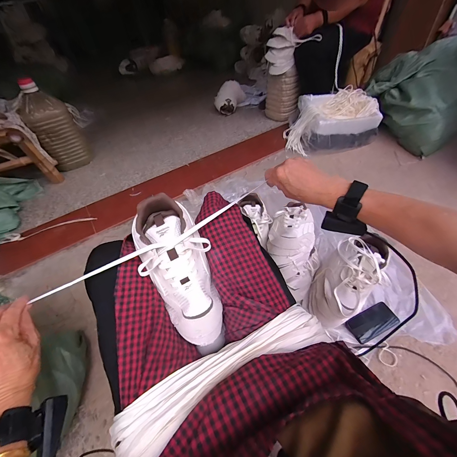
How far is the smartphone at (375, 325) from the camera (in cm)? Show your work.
Opposite edges: (351, 333), (392, 311)
Real size across the view ≈ 14.9 cm
Size in pixels = √((392 - 351)² + (333 - 311)²) = 47 px
Focal length ≈ 240 px
Distance from the camera = focal length × real size / size in pixels = 240 × 14.9 / 47 = 76.1 cm
